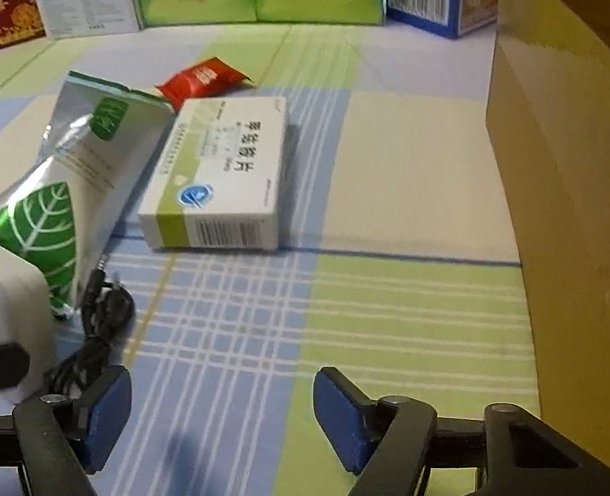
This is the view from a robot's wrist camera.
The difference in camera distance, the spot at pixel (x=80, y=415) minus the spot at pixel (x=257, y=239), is -16.4 cm.
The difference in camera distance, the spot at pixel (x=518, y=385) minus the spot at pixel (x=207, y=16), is -29.1 cm.
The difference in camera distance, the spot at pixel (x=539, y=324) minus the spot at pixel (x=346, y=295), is -3.2 cm.
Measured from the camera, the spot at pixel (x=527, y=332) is 21.9 cm away.
